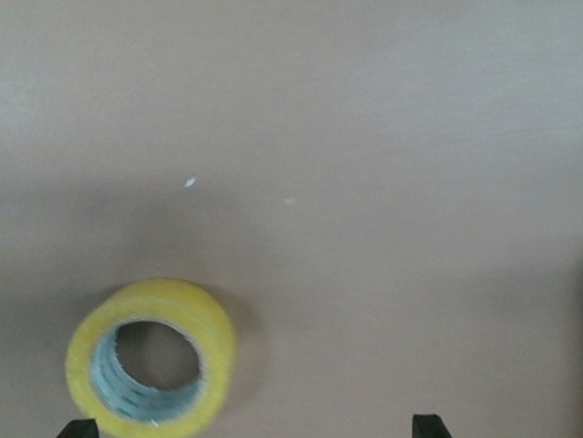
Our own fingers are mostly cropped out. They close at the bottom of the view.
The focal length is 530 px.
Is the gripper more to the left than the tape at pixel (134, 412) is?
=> nope
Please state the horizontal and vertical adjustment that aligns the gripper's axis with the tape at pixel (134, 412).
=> 98 mm left / 89 mm down.
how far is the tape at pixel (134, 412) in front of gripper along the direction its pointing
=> About 198 mm.
